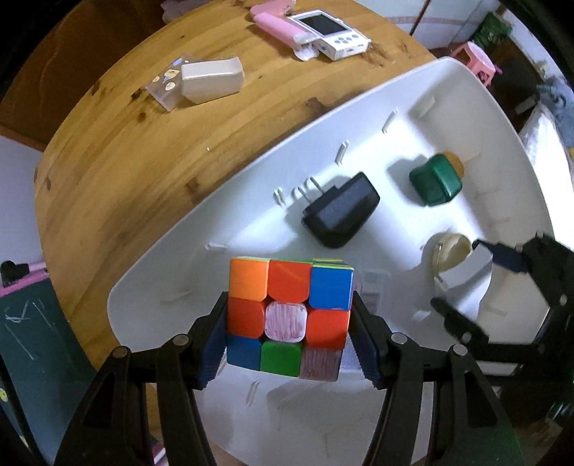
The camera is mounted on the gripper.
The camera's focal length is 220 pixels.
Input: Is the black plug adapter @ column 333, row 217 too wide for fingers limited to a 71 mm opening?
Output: nope
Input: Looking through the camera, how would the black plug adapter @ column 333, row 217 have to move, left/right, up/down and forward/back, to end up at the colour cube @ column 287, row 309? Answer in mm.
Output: 32 mm to the left, then 45 mm down, then 61 mm back
